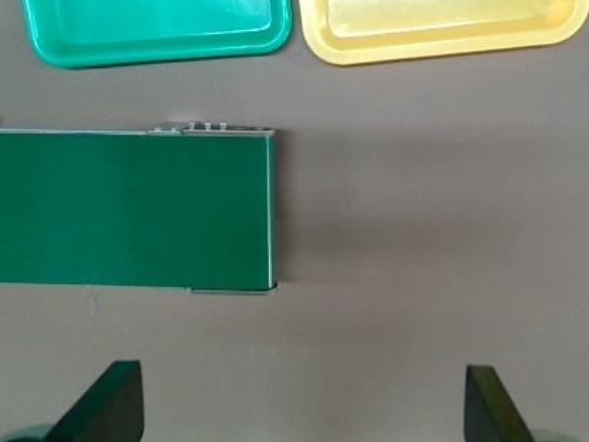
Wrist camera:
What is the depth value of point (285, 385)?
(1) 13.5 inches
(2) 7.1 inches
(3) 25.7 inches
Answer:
(3)
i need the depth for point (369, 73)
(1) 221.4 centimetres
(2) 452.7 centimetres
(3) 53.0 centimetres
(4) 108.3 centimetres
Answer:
(3)
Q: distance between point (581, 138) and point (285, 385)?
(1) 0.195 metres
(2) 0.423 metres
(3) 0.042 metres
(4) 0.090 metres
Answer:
(2)
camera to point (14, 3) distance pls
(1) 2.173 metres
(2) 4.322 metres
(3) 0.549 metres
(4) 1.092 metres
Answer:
(3)
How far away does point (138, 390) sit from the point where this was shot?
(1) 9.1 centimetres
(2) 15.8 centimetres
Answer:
(2)
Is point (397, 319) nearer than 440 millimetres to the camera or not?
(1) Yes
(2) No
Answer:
(2)
